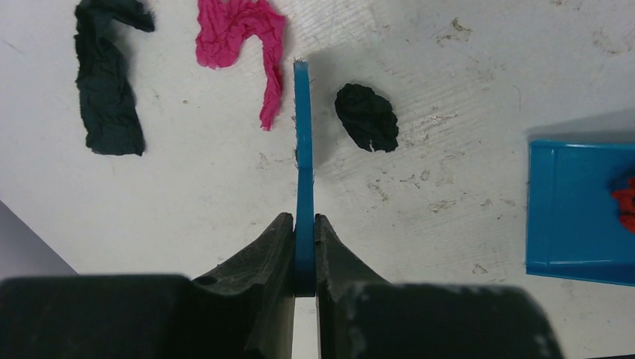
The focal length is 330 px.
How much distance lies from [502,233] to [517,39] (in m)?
0.155

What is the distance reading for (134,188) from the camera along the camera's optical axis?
1.100ft

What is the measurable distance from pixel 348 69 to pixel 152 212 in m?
0.258

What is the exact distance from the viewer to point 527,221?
0.861 feet

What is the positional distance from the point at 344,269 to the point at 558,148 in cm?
22.7

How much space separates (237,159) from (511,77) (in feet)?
0.724

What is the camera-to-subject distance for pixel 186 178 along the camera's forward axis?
1.032 feet

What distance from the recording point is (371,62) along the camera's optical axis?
22.7 centimetres

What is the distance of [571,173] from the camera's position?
0.773 feet

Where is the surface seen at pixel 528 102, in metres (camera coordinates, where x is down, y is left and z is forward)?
(-0.055, -0.145, 0.219)

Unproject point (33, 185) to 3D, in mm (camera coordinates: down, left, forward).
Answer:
(2, 323, 366)

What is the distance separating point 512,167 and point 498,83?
67 millimetres

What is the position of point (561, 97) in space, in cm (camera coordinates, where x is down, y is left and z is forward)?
(-5.7, -16.4, 21.4)

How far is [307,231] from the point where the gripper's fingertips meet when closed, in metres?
0.026

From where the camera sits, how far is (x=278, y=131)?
0.269 metres

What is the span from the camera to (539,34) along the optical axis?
0.653 feet

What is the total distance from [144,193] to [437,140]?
0.290 meters

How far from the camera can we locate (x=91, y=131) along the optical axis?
0.287 meters

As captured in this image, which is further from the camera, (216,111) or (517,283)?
(517,283)

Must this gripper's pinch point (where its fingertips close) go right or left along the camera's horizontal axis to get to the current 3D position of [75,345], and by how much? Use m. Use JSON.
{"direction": "left", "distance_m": 0.017}

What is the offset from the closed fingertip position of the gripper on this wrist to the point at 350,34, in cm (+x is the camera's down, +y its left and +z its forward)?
(-11.9, -2.9, 7.2)

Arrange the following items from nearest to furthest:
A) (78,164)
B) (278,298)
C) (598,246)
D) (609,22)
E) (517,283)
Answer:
(278,298) → (609,22) → (598,246) → (517,283) → (78,164)

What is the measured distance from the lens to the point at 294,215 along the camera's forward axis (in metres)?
0.307

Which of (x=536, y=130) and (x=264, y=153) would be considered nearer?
(x=536, y=130)

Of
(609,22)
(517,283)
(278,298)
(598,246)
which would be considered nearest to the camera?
(278,298)

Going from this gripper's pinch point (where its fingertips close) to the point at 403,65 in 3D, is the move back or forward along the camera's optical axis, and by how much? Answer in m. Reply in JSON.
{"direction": "forward", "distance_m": 0.075}

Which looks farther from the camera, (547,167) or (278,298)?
(547,167)
